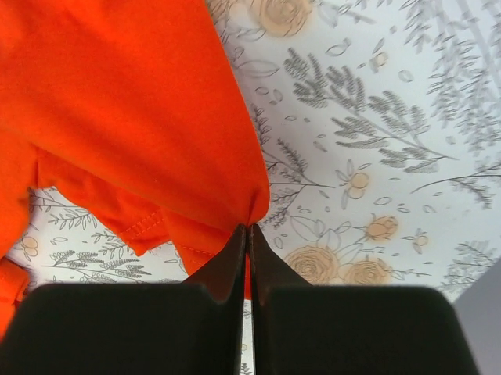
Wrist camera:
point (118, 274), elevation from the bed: 0.0 in
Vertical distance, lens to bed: 6.7 in
